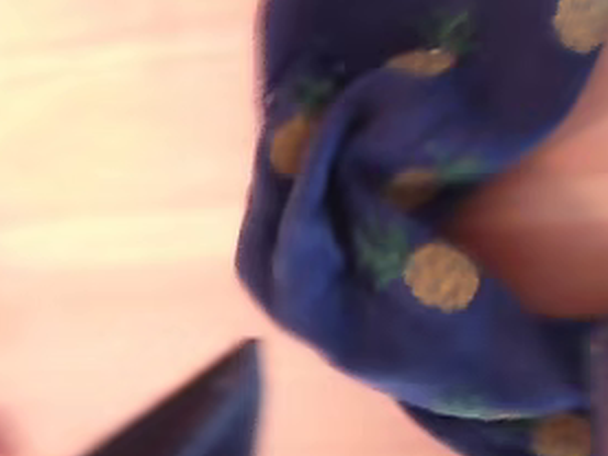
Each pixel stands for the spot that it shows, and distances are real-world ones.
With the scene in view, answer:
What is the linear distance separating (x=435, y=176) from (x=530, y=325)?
3.8 centimetres

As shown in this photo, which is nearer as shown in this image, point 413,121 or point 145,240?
point 413,121

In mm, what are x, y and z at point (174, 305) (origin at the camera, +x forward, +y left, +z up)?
(271, 34, -20)

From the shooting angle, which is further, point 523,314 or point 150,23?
point 150,23

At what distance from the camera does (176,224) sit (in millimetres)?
264

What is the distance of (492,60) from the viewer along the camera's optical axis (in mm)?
208

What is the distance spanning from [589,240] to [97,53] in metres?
0.132

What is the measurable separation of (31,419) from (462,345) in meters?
0.146

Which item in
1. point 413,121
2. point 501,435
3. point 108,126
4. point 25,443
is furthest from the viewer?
point 25,443

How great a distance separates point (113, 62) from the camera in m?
0.256

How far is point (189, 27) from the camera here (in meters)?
0.247

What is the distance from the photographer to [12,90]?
0.876ft

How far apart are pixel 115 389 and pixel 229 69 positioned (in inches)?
3.84

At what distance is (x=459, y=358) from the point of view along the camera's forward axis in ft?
0.669

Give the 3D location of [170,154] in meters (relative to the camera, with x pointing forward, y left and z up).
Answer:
(0.259, 0.034, 0.019)

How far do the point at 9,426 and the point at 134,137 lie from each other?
9.7 centimetres

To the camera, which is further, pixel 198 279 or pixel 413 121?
pixel 198 279

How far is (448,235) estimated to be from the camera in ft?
0.794

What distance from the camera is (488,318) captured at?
205 millimetres

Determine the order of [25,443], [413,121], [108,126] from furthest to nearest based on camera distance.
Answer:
1. [25,443]
2. [108,126]
3. [413,121]

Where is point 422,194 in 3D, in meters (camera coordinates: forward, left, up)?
(0.217, -0.026, 0.007)

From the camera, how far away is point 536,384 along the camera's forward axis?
0.683ft

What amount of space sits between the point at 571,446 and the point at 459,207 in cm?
6.1
